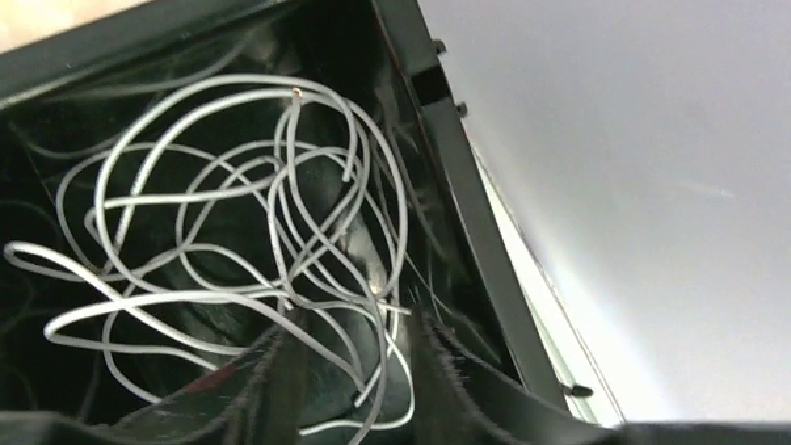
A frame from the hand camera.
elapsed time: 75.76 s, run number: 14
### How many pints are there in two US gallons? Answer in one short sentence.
There are 16 US pints in two US gallons.

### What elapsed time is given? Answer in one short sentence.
The elapsed time given is 75.76 s.

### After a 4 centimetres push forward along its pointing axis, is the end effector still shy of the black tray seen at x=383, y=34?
no

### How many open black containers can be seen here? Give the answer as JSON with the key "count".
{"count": 1}

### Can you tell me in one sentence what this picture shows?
A black, glossy open container holds a loose tangle of pale grey wires or cables, with a plain light grey surface to the right and blurry dark gripper parts along the bottom edge.

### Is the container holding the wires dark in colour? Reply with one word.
Yes

